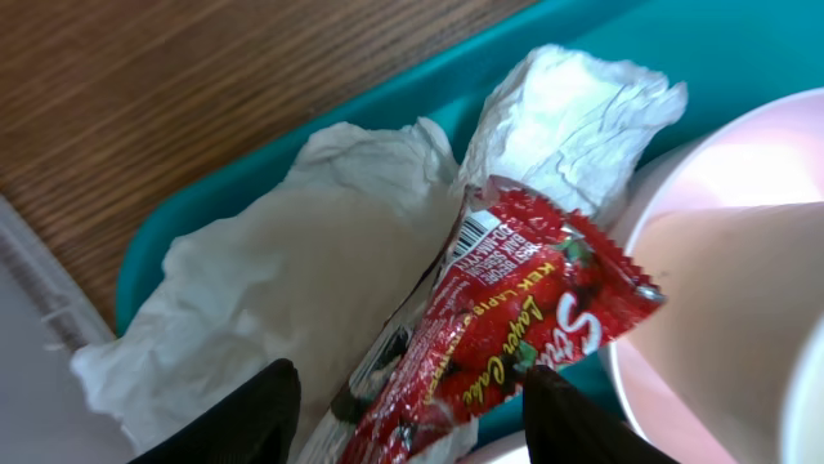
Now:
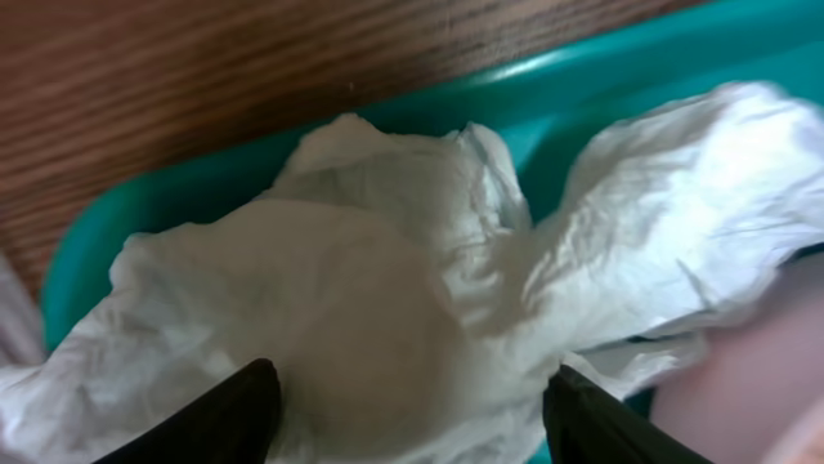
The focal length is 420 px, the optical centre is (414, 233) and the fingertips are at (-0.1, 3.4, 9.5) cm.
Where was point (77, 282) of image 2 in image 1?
[140, 272]
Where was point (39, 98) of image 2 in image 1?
[93, 163]
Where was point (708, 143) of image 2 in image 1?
[527, 84]
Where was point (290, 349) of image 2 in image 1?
[296, 300]
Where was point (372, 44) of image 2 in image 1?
[320, 80]
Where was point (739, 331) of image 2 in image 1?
[615, 218]
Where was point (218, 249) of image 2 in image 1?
[242, 234]
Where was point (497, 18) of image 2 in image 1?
[401, 47]
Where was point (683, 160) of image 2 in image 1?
[515, 98]
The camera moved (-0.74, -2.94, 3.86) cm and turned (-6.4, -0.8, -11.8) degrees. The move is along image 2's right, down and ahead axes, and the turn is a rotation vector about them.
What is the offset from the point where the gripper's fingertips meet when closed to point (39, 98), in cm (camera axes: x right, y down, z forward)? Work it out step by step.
Same point in image 1: (93, 163)
Lens distortion: small
Without the rotation = (93, 163) rotated by (6.4, 0.8, 11.8) degrees = (118, 49)
Shift in x = 118 - 39 = 79 px
Pixels from centre = 118 - 414 = -296 px
Depth = (focal length * move right - pixels from centre * move ahead) / shift = (420 * (-0.74) - (-296) * 3.86) / 79 = (-310.8 - (-1142.56)) / 79 = 831.76 / 79 = 10.5 cm
Right of the camera = (x - centre x) * depth / focal length = (39 - 414) * 10.5 / 420 = -9.4 cm
Down from the camera = (y - centre y) * depth / focal length = (98 - 233) * 10.5 / 420 = -3.4 cm
Offset = (right, down, depth) - fingertips = (-9.4, -3.4, 10.5) - (-0.1, 3.4, 9.5) = (-9.3, -6.8, 1.0) cm
If I closed now, would that point be between the fingertips? no
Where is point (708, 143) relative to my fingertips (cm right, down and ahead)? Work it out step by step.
Same point in image 1: (527, 84)
Lens distortion: small
Without the rotation = (527, 84) rotated by (6.4, 0.8, 11.8) degrees = (573, 57)
Shift in x = 573 - 708 = -135 px
Pixels from centre = 573 - 414 = 159 px
Depth = (focal length * move right - pixels from centre * move ahead) / shift = (420 * (-0.74) - 159 * 3.86) / (-135) = (-310.8 - 613.74) / (-135) = -924.54 / (-135) = 6.8 cm
Right of the camera = (x - centre x) * depth / focal length = (708 - 414) * 6.8 / 420 = 4.8 cm
Down from the camera = (y - centre y) * depth / focal length = (143 - 233) * 6.8 / 420 = -1.5 cm
Offset = (right, down, depth) - fingertips = (4.8, -1.5, 6.8) - (-0.1, 3.4, 9.5) = (4.9, -4.9, -2.7) cm
If I closed now, would that point be between the fingertips? no
